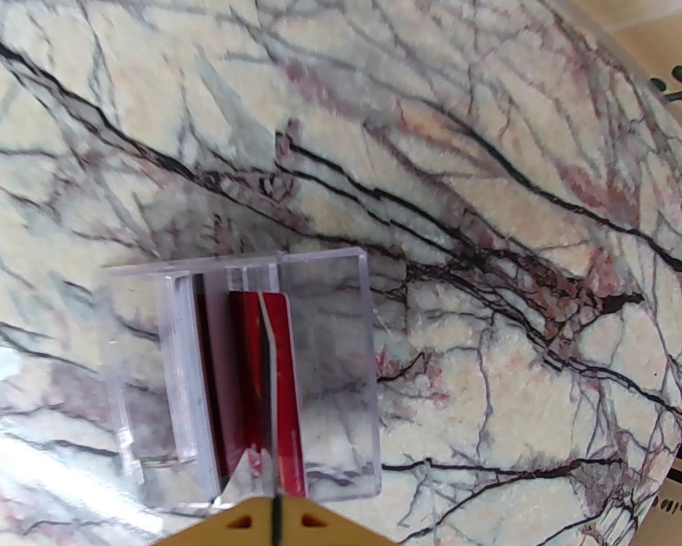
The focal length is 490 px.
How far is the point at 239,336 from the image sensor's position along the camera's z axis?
0.622ft

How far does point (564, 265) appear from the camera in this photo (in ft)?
0.91

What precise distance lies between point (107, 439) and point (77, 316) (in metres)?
0.07

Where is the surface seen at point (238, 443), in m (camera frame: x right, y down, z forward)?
(-0.041, 0.072, 0.191)

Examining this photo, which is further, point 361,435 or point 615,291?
point 615,291

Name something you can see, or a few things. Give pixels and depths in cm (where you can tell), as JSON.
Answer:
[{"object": "small clear box", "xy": [331, 372]}, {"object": "red card", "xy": [238, 387], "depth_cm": 19.0}]

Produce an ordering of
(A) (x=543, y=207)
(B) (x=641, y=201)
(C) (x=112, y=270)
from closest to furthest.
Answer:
(C) (x=112, y=270)
(A) (x=543, y=207)
(B) (x=641, y=201)

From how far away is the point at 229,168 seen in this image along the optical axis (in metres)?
0.23

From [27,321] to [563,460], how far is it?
0.34 m

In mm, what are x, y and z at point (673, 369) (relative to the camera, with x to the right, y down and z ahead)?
(279, 84, 314)

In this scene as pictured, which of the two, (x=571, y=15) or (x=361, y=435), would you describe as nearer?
(x=361, y=435)

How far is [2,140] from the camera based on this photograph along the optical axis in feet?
0.65

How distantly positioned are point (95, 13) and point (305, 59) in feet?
0.40

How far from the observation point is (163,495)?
0.22 metres

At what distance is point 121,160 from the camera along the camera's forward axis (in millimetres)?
215

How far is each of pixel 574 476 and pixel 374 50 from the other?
311 millimetres

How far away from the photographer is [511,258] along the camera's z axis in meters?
0.27

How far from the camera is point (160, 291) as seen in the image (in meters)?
0.22
